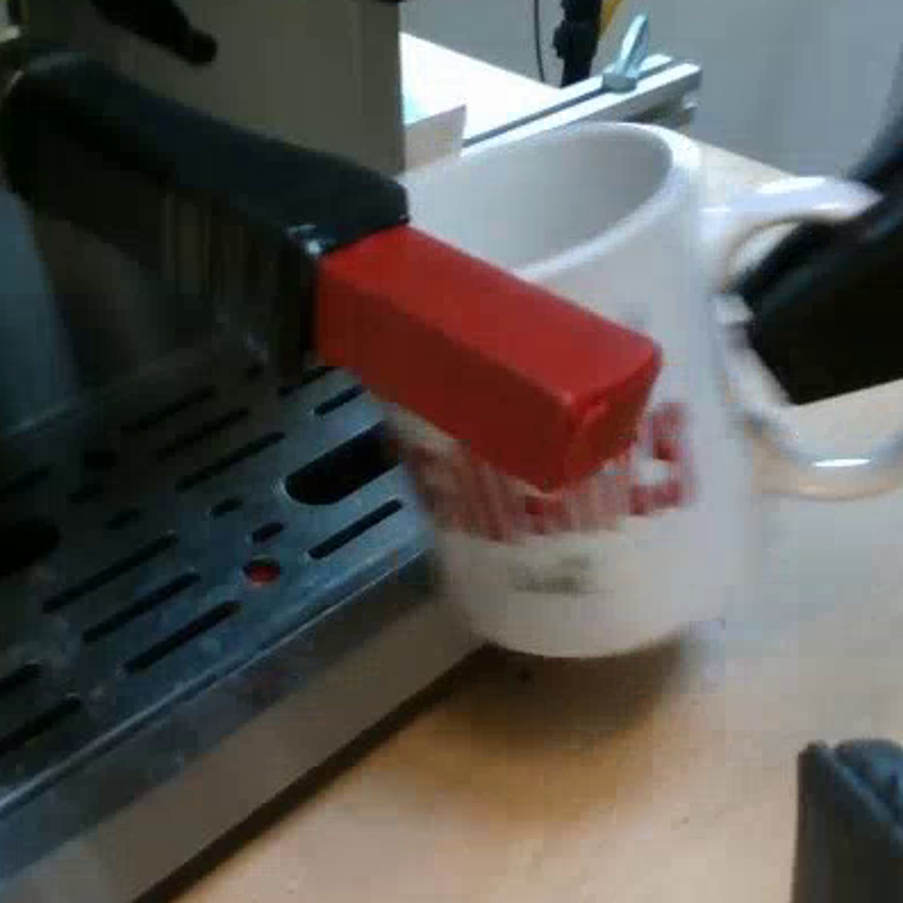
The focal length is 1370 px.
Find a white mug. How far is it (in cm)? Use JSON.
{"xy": [601, 567], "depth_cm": 31.8}
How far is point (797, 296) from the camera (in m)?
0.282
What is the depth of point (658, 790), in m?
0.378
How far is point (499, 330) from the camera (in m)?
0.179
